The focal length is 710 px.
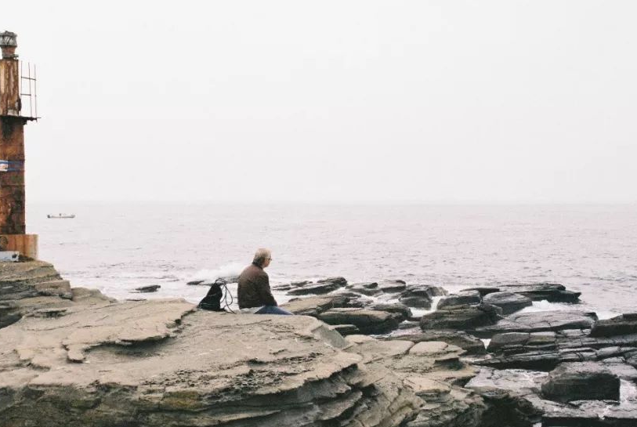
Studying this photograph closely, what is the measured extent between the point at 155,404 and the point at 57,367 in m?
2.12

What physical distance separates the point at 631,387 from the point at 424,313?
12.0 meters

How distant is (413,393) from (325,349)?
203cm

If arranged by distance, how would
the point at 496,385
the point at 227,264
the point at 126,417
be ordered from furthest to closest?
1. the point at 227,264
2. the point at 496,385
3. the point at 126,417

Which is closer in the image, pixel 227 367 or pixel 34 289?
pixel 227 367

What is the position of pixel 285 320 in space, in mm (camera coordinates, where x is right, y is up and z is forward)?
(-544, -1780, 11887)

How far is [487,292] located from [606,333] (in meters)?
12.3

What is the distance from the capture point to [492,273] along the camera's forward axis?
182ft

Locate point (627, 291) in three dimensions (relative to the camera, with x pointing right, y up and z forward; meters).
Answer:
(19.57, -4.96, 45.09)

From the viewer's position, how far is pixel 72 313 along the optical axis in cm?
1497

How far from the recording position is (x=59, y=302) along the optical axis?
17.9 meters

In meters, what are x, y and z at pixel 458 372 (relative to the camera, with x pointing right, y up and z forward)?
(3.14, -3.56, 16.05)

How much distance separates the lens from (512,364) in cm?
2210

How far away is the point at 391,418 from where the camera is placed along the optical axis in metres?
10.2

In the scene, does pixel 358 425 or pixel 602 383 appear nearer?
pixel 358 425

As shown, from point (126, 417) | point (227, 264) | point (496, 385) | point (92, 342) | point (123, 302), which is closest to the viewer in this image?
point (126, 417)

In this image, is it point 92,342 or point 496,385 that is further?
point 496,385

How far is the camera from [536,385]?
19.9 metres

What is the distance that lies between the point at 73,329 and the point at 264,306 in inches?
135

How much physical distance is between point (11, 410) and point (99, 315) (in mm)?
4897

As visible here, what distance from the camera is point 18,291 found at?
18.4m

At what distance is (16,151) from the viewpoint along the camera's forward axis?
72.0 ft

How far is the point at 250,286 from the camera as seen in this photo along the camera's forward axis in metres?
13.4
